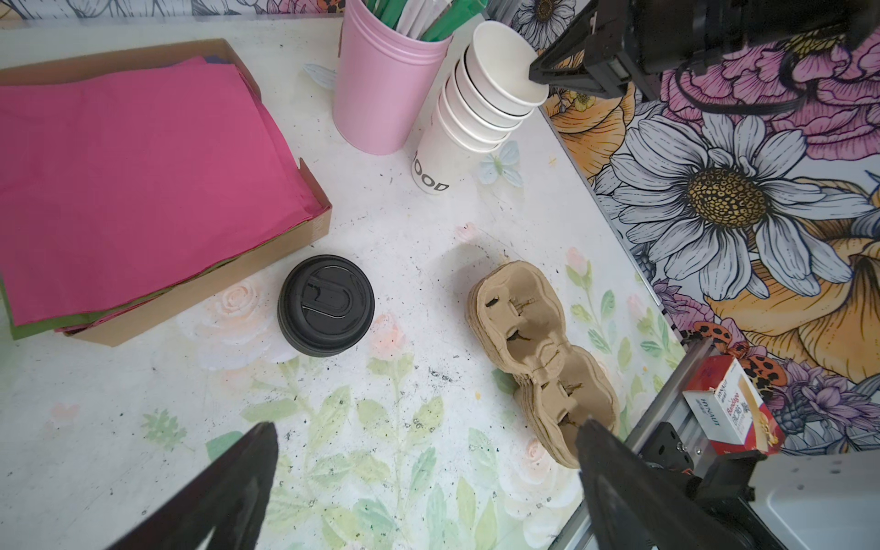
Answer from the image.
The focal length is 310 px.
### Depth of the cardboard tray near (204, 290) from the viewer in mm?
272 millimeters.

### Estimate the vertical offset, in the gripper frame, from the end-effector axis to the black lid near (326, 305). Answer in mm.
Down by 74 millimeters.

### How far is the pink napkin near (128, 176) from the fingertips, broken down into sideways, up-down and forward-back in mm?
Left by 257 millimeters, then up by 34 millimeters, then forward by 204 millimeters.

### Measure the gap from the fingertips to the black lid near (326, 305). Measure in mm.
220 millimeters.

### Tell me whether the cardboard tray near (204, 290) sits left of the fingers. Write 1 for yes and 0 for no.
1

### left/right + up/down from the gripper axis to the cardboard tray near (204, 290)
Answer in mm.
Left by 199 millimeters, then down by 52 millimeters.

